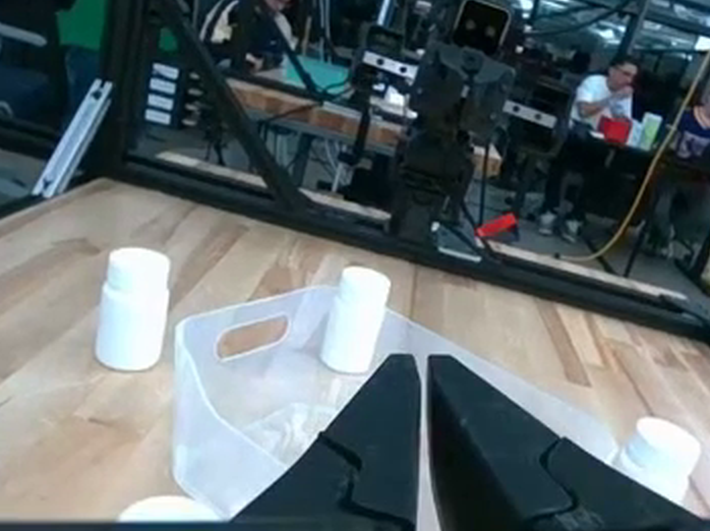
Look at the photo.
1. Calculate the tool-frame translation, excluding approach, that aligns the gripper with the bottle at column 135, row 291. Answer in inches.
Left 6.1in and down 3.8in
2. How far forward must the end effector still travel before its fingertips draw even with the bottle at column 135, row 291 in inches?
11.1in
